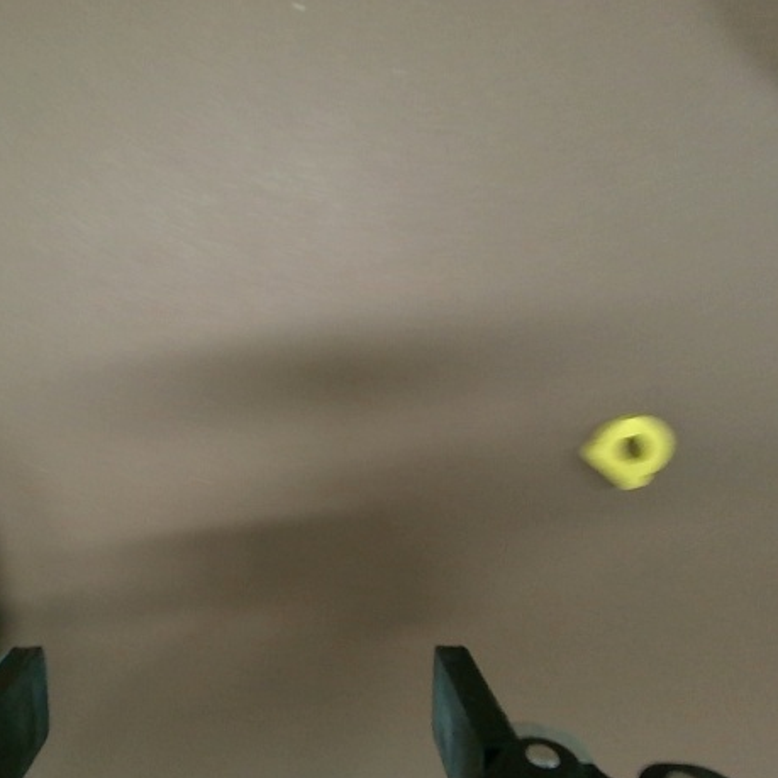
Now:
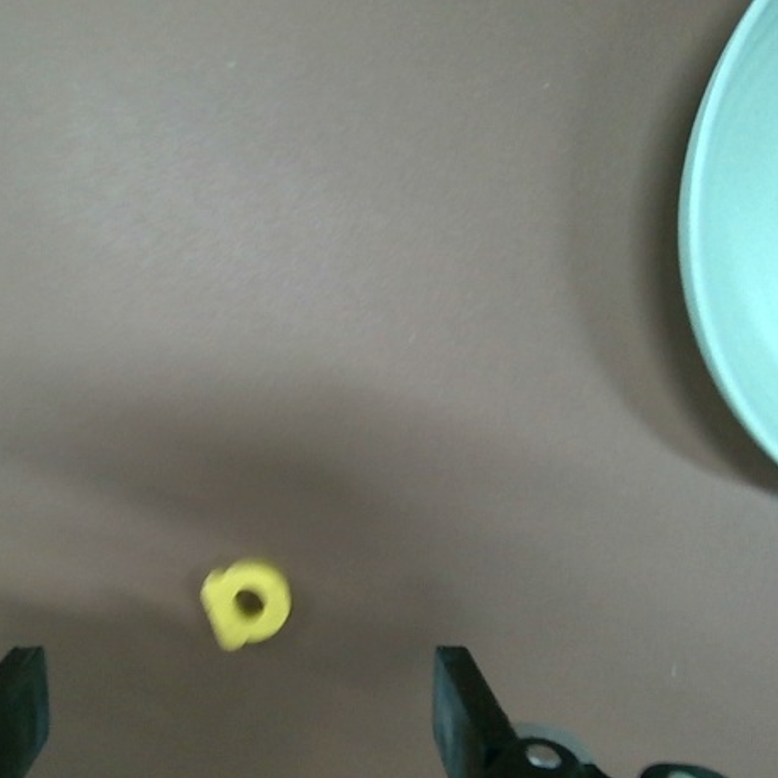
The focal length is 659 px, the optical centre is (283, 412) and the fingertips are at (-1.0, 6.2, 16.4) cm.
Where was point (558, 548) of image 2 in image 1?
out of view
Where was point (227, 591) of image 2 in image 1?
[606, 445]
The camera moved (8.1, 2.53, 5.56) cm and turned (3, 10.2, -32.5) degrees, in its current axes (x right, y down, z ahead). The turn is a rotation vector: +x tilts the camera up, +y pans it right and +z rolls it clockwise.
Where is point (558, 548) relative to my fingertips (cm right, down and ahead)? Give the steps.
Match in image 1: out of view, so can't triangulate
Estimated depth ≈ 22.0 cm
Right of the camera = (x - centre x) × depth / focal length = (558 - 283) × 22.0 / 659 = 9.2 cm
Down from the camera = (y - centre y) × depth / focal length = (548 - 412) × 22.0 / 659 = 4.5 cm
Offset = (right, down, depth) - fingertips = (9.2, 4.5, 22.0) - (-1.0, 6.2, 16.4) = (10.2, -1.7, 5.6) cm
Would the fingertips close on that exact spot? no
